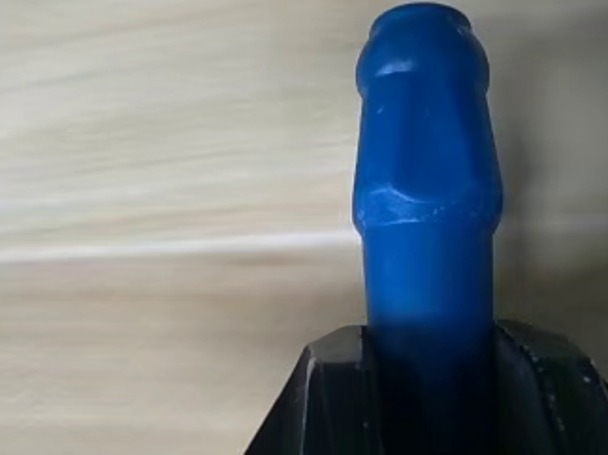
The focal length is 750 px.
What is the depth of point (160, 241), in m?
0.14
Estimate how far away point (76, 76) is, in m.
0.15
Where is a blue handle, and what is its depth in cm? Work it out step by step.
Pixel: (430, 187)
Edge pixels: (372, 337), (492, 335)
Size in pixels = sqrt((492 - 372)**2 + (337 - 335)**2) = 120 px
Physical size ~ 1.5 cm
Distance = focal length * physical size / size in pixels = 750 * 1.5 / 120 = 9.4 cm
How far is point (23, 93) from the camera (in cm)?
15.4
